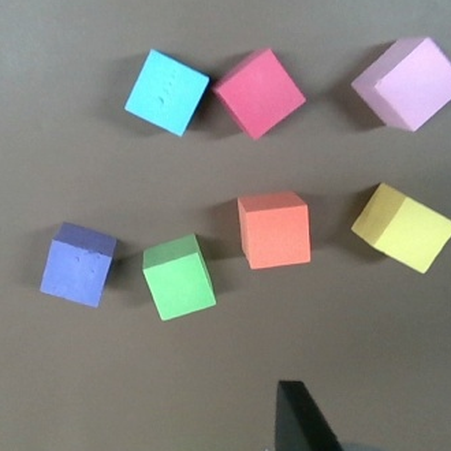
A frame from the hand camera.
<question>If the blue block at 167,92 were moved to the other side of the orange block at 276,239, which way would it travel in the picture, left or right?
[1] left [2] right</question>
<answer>[2]</answer>
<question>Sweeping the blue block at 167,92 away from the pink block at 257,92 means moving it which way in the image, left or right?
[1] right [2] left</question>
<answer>[2]</answer>
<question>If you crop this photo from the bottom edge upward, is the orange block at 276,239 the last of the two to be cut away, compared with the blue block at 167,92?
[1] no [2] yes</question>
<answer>[1]</answer>
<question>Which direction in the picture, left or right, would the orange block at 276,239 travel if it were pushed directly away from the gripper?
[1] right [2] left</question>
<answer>[1]</answer>
